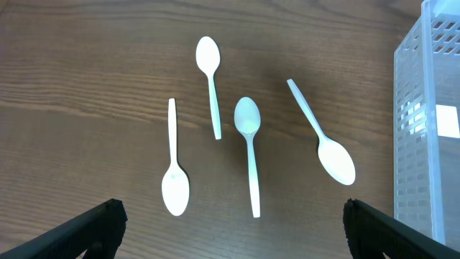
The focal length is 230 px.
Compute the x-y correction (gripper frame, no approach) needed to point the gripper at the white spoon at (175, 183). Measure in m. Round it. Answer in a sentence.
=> Go 0.08 m to the left and 0.13 m down.
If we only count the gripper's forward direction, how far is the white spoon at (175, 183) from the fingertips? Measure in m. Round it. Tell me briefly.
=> Roughly 0.18 m ahead of the tips.
